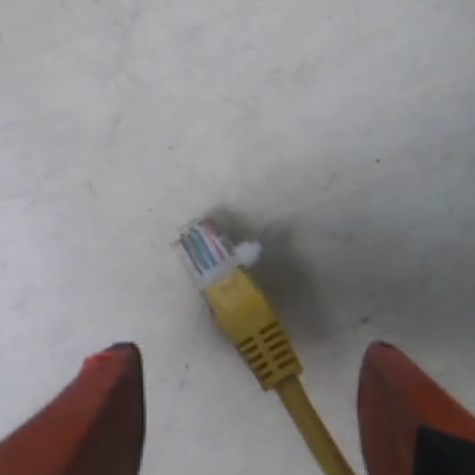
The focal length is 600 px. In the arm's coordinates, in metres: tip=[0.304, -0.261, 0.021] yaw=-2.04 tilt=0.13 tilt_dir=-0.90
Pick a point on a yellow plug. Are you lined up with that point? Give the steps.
Yellow plug: at (244, 315)
Going straight down, the gripper lands at: (254, 386)
Offset right in the image ≈ -0.002 m
Offset up in the image ≈ 0.015 m
Image right, in the arm's axes = (cos(yaw), sin(yaw)) = (cos(-2.04), sin(-2.04)) = (-0.452, -0.892)
Image up, in the arm's axes = (-sin(yaw), cos(yaw)) = (0.892, -0.452)
Move = offset right · image right + offset up · image up = -0.002 · (-0.452, -0.892) + 0.015 · (0.892, -0.452) = (0.014, -0.005) m
New position = tip + move = (0.304, -0.261) + (0.014, -0.005) = (0.318, -0.266) m
Distance to move = √(0.014² + (-0.005)²) = 0.015 m
Lined up (within 0.02 m)? 0.015 < 0.02, so yes
